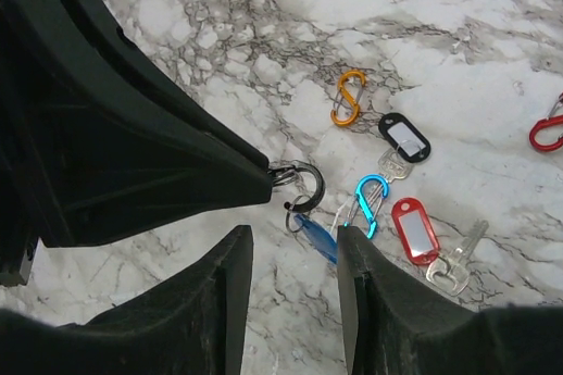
Is 'go left' good advice for getting the gripper to the black tag near (402, 135), judging by the camera view?
=> No
Would the right arm have the shorter reach to the black tag near (402, 135), if arms stood at the photo's left and right edges?
=> Yes
To drag a selection box from the center of the blue carabiner near (363, 204) to the center of the black tag near (402, 135) in top-origin pixel coordinates, would the y displacement be negative or positive?
=> Negative
Taking the top-left corner as the origin, which would have the minimum y pixel coordinate, the blue carabiner near (363, 204) or the black tag near (402, 135)?
=> The black tag
